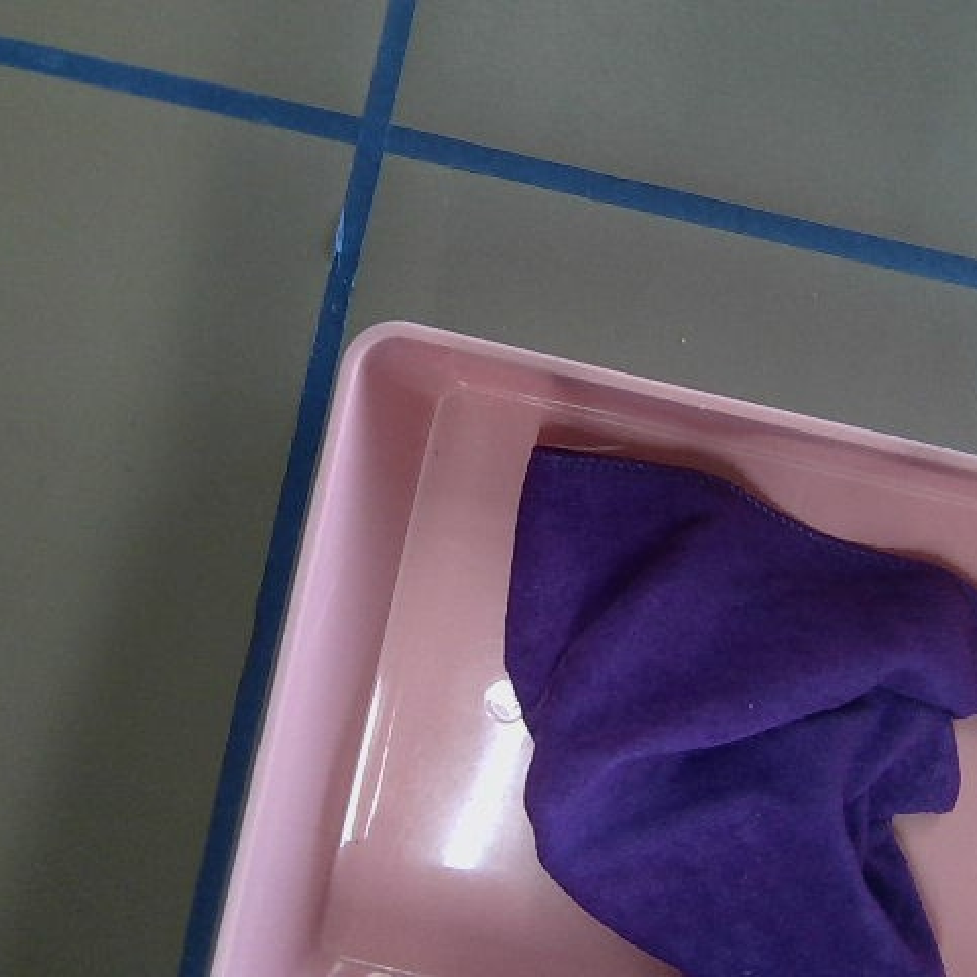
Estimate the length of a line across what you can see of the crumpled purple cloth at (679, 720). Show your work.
Actual span ~ 16.8 cm
Edge pixels: (508, 672), (955, 797)
Span in pixels = sqrt((955 - 508)**2 + (797 - 672)**2) = 464 px
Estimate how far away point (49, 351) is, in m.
0.35
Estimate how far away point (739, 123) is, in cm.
34.6
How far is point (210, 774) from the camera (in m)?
0.36
